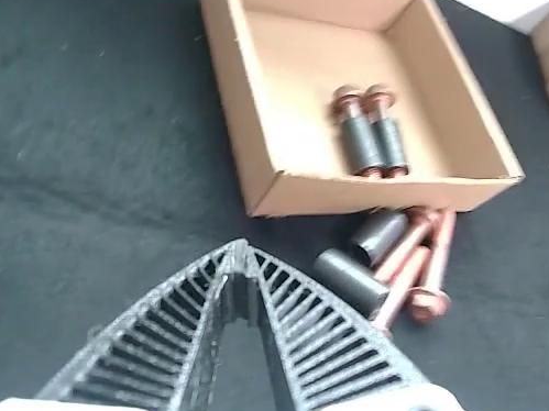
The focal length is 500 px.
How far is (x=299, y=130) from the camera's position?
0.271 metres

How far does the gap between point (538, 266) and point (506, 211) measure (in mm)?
38

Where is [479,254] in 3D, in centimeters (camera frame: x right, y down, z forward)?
(11.9, 2.9, 29.0)

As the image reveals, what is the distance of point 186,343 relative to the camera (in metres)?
0.096

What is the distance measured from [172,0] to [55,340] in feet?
0.661

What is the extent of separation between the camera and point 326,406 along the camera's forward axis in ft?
0.271

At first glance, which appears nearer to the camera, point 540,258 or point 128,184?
point 128,184

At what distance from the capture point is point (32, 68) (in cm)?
23.0

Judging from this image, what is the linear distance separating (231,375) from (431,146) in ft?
0.611

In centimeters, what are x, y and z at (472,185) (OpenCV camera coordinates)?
(10.4, -1.1, 26.0)

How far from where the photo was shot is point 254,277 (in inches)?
4.63

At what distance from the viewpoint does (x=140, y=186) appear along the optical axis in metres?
0.227

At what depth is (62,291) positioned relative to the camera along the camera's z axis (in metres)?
0.192

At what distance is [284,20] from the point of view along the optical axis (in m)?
0.308

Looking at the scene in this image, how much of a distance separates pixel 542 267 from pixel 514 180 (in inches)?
2.89

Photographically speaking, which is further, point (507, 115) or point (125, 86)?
point (507, 115)

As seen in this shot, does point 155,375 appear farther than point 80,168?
No
